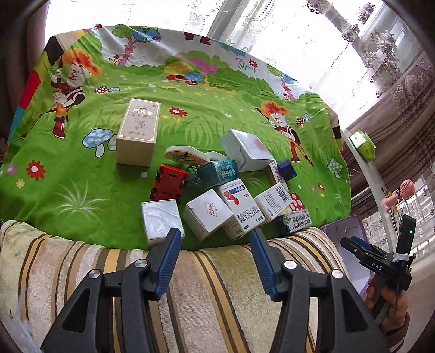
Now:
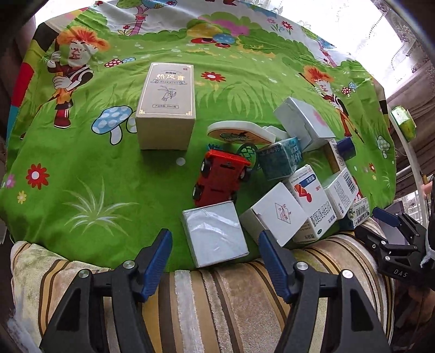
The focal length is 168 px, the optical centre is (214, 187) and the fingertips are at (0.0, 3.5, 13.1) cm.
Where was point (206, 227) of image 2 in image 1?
[155, 214]
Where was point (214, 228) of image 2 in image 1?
[160, 215]
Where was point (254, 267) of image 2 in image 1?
[195, 255]
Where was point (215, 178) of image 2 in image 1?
[164, 183]
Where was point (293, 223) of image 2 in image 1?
[219, 217]
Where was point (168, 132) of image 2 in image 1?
[137, 152]
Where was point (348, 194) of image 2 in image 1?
[280, 202]
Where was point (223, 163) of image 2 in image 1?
[169, 172]
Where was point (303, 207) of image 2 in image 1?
[230, 207]
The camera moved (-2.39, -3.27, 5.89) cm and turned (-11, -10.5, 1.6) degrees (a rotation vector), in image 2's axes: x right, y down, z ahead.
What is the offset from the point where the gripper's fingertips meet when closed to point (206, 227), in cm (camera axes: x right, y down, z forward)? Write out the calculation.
Match in image 1: (155, 214)
Lens distortion: small
With the camera's turn undone = (155, 214) rotated by (11, 10.5, -1.6) degrees = (189, 182)
Parallax in y = 182 − 227 = -45 px
Pixels from centre = 182 − 187 = -5 px
Depth = (focal length × move down − pixels from centre × move ahead) ÷ parallax = (168 × (-3.27) − (-5) × 5.89) ÷ (-45) = (-549.36 − (-29.45)) ÷ (-45) = -519.91 ÷ (-45) = 11.6 cm
Right of the camera = (x − centre x) × depth ÷ focal length = (206 − 214) × 11.6 ÷ 168 = -0.6 cm
Down from the camera = (y − centre y) × depth ÷ focal length = (227 − 187) × 11.6 ÷ 168 = 2.8 cm
From the fingertips = (right, down, depth) − fingertips = (-0.6, 2.8, 11.6) − (0.0, 3.5, 13.1) = (-0.6, -0.7, -1.5) cm
Between the fingers? maybe
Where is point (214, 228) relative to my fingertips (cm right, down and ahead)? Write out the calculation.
Match in image 1: (160, 215)
Lens distortion: small
With the camera's turn undone = (160, 215) rotated by (11, 10.5, -1.6) degrees = (193, 183)
Parallax in y = 183 − 228 = -45 px
Pixels from centre = 183 − 187 = -4 px
Depth = (focal length × move down − pixels from centre × move ahead) ÷ parallax = (168 × (-3.27) − (-4) × 5.89) ÷ (-45) = (-549.36 − (-23.56)) ÷ (-45) = -525.8 ÷ (-45) = 11.7 cm
Right of the camera = (x − centre x) × depth ÷ focal length = (214 − 214) × 11.7 ÷ 168 = 0.0 cm
Down from the camera = (y − centre y) × depth ÷ focal length = (228 − 187) × 11.7 ÷ 168 = 2.9 cm
From the fingertips = (right, down, depth) − fingertips = (0.0, 2.9, 11.7) − (0.0, 3.5, 13.1) = (0.0, -0.6, -1.4) cm
Between the fingers? yes
